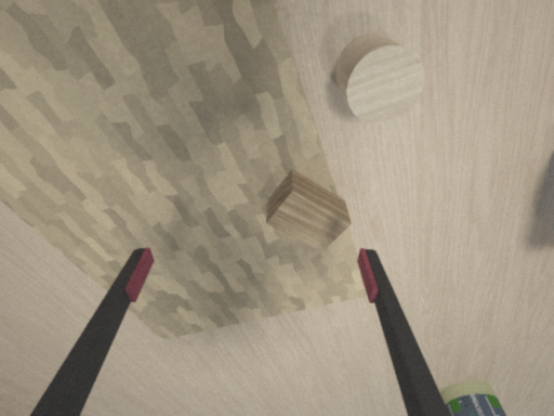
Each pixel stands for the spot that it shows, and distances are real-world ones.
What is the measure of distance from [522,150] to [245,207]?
0.188m

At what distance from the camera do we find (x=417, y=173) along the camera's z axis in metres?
0.205

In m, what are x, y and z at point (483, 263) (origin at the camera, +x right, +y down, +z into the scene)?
(0.177, 0.048, 0.258)

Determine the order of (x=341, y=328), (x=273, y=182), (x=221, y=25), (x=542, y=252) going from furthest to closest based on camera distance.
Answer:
(x=341, y=328), (x=542, y=252), (x=273, y=182), (x=221, y=25)

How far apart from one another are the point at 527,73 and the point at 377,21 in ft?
0.299

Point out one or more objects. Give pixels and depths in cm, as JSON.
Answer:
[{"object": "block", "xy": [307, 211], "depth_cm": 19.0}]

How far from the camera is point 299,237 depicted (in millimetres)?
204

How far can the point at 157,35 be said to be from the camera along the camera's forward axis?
155mm

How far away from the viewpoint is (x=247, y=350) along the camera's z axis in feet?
1.158

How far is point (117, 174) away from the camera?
20.7cm

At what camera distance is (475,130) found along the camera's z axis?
0.610 ft

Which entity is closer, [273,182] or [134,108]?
[134,108]

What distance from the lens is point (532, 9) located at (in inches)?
5.83

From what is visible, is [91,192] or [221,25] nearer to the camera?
[221,25]

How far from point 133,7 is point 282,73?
8.0cm

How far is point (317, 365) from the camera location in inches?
14.67

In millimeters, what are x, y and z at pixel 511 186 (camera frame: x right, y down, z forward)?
(165, -15, 210)

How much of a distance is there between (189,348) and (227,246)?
18.1 cm
